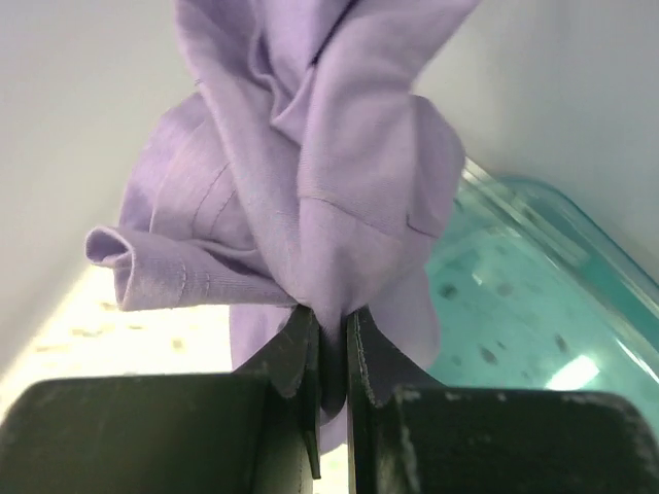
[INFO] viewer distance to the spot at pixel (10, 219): 51.6cm
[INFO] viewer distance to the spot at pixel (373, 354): 8.8cm
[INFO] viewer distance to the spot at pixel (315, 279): 12.1cm
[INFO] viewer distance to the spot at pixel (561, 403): 3.2cm
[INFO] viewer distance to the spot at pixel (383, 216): 12.9cm
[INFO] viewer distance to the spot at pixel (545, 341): 41.8cm
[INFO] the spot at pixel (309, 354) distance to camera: 8.9cm
